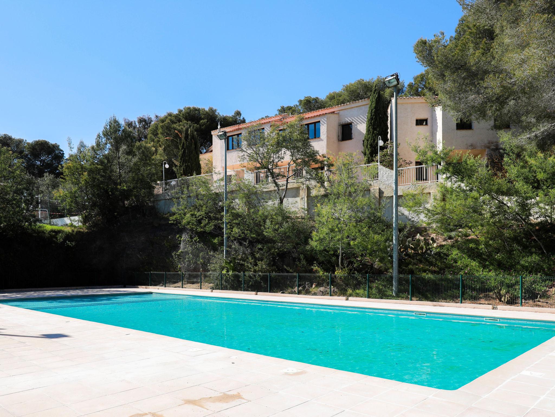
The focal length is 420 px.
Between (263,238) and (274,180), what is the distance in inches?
176

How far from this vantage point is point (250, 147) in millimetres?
27984

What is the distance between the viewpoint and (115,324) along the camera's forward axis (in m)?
14.9

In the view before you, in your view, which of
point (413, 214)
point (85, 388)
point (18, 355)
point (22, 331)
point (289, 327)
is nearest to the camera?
point (85, 388)

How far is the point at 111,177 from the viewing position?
111ft

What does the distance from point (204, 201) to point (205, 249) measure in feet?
11.6

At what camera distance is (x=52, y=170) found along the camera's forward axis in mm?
67062

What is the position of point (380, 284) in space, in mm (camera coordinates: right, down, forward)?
(4715, 3498, 19109)

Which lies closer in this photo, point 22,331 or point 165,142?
point 22,331

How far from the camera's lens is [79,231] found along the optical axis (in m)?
33.2

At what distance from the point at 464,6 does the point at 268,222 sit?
16.3 meters

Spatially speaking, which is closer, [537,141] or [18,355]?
[18,355]

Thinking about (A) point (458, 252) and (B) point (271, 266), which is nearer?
(A) point (458, 252)

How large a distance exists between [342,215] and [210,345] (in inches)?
502

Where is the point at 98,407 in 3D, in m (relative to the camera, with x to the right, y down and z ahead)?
(-2.17, 2.40, 5.05)

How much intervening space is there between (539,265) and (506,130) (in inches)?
538

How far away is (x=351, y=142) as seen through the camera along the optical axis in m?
32.8

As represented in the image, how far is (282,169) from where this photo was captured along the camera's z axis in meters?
30.5

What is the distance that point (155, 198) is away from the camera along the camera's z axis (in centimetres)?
3606

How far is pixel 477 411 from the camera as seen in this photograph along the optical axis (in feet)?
16.0

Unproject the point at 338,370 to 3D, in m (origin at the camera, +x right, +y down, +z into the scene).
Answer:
(1.00, 2.64, 6.79)

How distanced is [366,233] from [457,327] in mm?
7187

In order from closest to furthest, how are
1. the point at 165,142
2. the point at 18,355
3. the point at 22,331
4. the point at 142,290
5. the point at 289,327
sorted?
the point at 18,355, the point at 22,331, the point at 289,327, the point at 142,290, the point at 165,142
